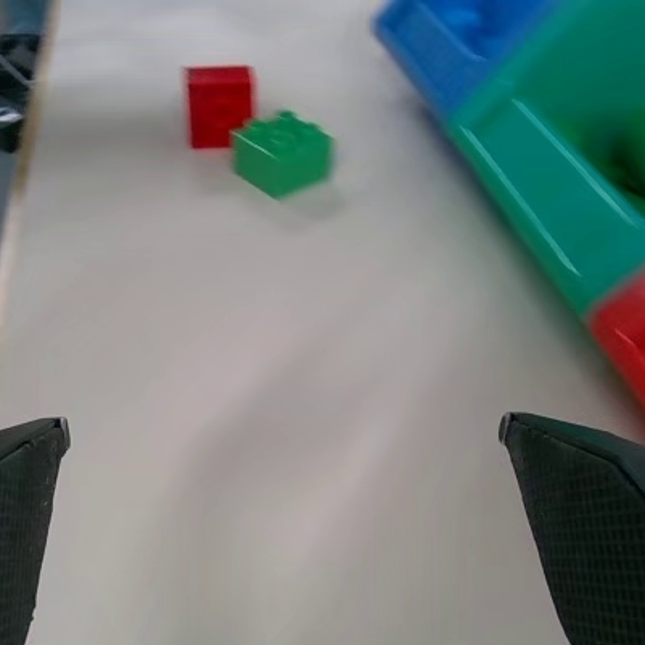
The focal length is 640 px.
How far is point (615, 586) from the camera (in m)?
0.073
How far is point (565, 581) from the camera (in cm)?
8.4
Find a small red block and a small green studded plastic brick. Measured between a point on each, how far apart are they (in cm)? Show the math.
Small red block: at (219, 89), depth ≈ 28.6 cm
Small green studded plastic brick: at (279, 153), depth ≈ 26.8 cm
Offset in the image plane ≈ 4.4 cm
Depth offset = 28.6 - 26.8 = 1.8 cm
Total distance = √(offset in the image plane² + depth offset²) = √(4.4² + 1.8²) = 4.8 cm
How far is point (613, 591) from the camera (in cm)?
7.3
